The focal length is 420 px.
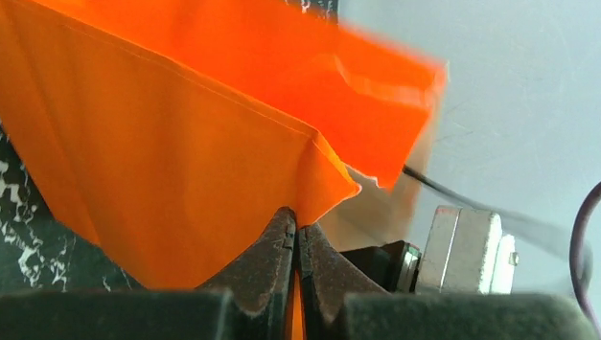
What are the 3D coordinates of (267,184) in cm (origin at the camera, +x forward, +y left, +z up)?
(16.2, 1.3, -0.6)

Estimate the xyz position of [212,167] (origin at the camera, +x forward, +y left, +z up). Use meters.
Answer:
(0.176, 0.037, 0.001)

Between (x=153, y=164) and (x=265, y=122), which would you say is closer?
(x=265, y=122)

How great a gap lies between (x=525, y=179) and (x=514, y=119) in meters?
0.095

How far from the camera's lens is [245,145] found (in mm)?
160

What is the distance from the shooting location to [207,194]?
186 millimetres

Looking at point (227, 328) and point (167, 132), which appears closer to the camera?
point (227, 328)

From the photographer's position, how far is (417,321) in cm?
3.2

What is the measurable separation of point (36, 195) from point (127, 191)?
167 mm

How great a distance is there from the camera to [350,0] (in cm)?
70.1

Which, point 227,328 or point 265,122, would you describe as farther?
point 265,122

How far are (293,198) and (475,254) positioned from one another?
0.069 meters

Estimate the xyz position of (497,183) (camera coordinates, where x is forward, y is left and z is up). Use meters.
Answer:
(0.657, -0.315, -0.021)

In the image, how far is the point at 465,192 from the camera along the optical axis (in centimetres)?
69.0

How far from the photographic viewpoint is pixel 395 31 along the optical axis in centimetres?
68.3

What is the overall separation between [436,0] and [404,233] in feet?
1.337

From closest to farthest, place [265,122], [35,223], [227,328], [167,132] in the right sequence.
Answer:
[227,328] → [265,122] → [167,132] → [35,223]

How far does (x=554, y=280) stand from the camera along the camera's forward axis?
64.9 cm

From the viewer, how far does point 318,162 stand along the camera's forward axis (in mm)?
141

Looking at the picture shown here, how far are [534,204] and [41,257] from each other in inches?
25.50

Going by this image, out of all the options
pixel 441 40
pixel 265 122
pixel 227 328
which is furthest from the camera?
pixel 441 40

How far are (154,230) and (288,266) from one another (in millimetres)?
150

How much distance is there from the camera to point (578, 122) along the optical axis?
573 millimetres
